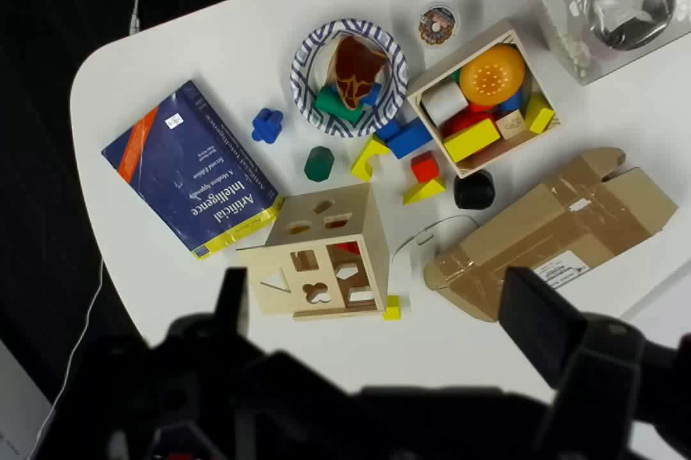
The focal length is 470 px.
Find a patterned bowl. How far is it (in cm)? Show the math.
Position in the image: (303, 84)
Endpoints: (291, 81), (408, 74)
Apparent size = sqrt((408 - 291)^2 + (81 - 74)^2) = 117 px
Physical size: about 15.3 cm
Distance from the camera = focal length * physical size / apparent size = 470 * 15.3 / 117 = 61.5 cm
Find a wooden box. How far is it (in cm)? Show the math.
Position in the image: (327, 269)
Endpoints: (302, 194), (326, 318)
Apparent size = sqrt((326 - 302)^2 + (318 - 194)^2) = 126 px
Physical size: about 19.1 cm
Distance from the camera = focal length * physical size / apparent size = 470 * 19.1 / 126 = 71.2 cm
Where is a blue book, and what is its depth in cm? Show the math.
Position in the image: (191, 176)
Endpoints: (145, 116), (244, 236)
Apparent size = sqrt((244 - 145)^2 + (236 - 116)^2) = 156 px
Physical size: about 23.6 cm
Distance from the camera = focal length * physical size / apparent size = 470 * 23.6 / 156 = 71.1 cm
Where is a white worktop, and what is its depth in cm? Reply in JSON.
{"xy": [159, 269], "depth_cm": 91.6}
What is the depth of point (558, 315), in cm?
12.7
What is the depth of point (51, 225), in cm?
190.0
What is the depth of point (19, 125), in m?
1.669
